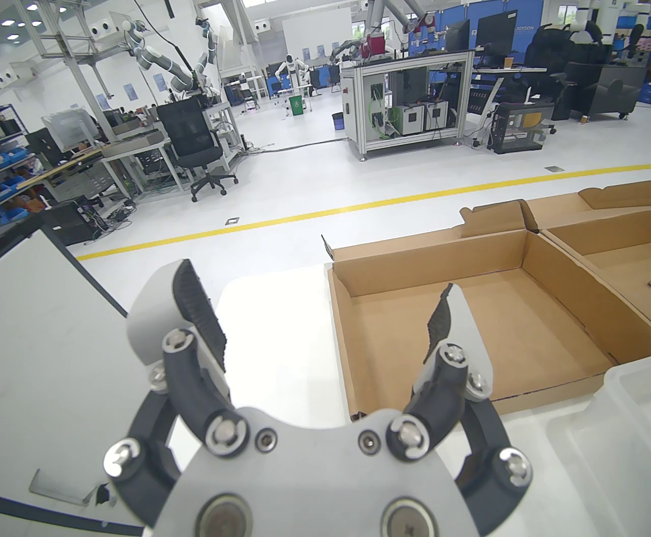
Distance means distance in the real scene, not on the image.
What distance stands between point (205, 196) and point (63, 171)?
179.6 cm

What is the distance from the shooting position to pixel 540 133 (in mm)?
2418

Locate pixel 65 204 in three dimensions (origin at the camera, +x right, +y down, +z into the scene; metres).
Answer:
(-2.710, -0.731, 2.437)

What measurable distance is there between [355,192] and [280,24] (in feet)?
17.830

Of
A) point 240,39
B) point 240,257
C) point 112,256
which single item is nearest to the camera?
point 240,257

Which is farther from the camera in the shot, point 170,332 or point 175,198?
point 175,198

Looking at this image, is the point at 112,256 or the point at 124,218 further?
the point at 124,218

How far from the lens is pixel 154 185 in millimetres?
3581

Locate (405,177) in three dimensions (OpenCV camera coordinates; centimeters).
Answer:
(85.5, -91.0, 232.7)

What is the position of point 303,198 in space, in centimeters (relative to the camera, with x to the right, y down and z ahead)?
(-12.9, -72.5, 238.5)

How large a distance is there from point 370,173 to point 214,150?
1790 millimetres

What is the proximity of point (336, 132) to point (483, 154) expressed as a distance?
229.3 cm

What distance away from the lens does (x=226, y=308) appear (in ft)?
1.446

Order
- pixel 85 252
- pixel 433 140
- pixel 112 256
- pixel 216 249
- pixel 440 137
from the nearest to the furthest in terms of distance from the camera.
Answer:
1. pixel 216 249
2. pixel 112 256
3. pixel 85 252
4. pixel 440 137
5. pixel 433 140

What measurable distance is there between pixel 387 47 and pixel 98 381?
3.607m

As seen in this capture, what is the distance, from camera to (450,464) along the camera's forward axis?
0.708ft

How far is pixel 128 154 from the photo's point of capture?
9.450 feet

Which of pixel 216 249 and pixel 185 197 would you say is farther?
pixel 185 197

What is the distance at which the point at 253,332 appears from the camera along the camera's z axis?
39.1 cm

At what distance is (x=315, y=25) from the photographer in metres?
4.808

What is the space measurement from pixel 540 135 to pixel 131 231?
455.2 centimetres

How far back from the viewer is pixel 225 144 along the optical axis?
3345mm

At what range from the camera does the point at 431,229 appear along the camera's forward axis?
167.9 cm
